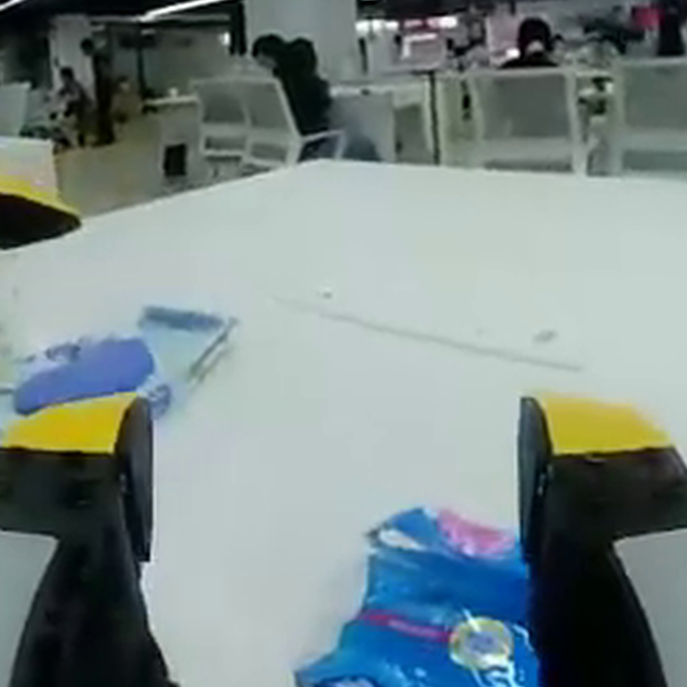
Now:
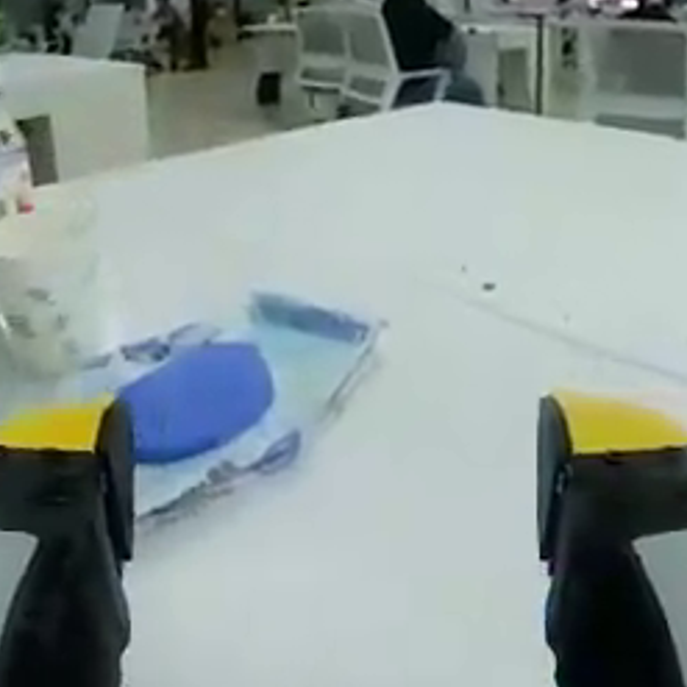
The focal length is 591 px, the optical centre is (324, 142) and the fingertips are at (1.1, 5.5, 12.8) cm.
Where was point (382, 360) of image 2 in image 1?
[240, 349]
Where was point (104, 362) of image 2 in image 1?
[30, 360]
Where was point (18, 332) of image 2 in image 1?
out of view
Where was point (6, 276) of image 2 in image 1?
out of view
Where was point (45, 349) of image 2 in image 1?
out of view
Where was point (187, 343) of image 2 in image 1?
[92, 342]
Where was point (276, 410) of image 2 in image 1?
[154, 382]
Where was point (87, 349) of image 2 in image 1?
[18, 350]
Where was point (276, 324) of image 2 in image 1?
[158, 325]
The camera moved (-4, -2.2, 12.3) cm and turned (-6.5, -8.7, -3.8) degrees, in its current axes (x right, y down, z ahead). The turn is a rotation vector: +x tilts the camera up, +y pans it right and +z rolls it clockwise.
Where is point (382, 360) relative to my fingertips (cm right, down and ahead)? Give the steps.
In image 1: (240, 349)
Lens distortion: small
Corrected for the turn = (240, 349) rotated by (6.5, 8.7, 3.8) degrees = (321, 272)
Disparity in y = 272 - 360 = -88 px
Pixels from centre = 272 - 142 = 130 px
Depth = (focal length * move down - pixels from centre * move ahead) / disparity = (591 * (-2.2) - 130 * 12.3) / (-88) = (-1300.2 - 1599) / (-88) = -2899.2 / (-88) = 32.9 cm
Right of the camera ~ 3.4 cm
Down from the camera ~ 12.9 cm
Offset = (right, down, depth) - fingertips = (3.4, 12.9, 32.9) - (1.1, 5.5, 12.8) = (2.3, 7.4, 20.1) cm
Between the fingers? no
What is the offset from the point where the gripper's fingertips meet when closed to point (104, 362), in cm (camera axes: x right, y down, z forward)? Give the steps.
In image 1: (30, 360)
Lens distortion: too large to triangulate
Depth by eye ~ 30.7 cm
Right of the camera ~ -12.7 cm
Down from the camera ~ 12.7 cm
Offset = (right, down, depth) - fingertips = (-12.7, 12.7, 30.7) - (1.1, 5.5, 12.8) = (-13.8, 7.2, 17.9) cm
Between the fingers? no
